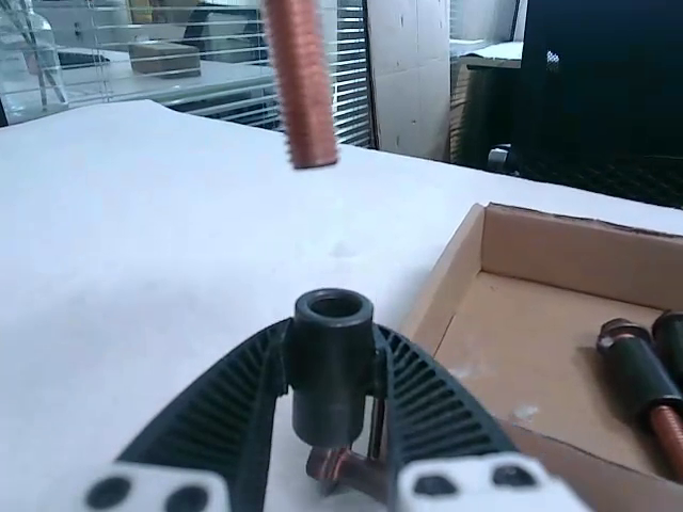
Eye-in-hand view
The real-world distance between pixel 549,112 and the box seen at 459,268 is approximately 537mm.
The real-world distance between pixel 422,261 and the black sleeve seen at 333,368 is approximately 181mm.
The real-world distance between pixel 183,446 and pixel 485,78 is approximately 1528mm.
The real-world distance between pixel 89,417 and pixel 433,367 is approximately 141mm.
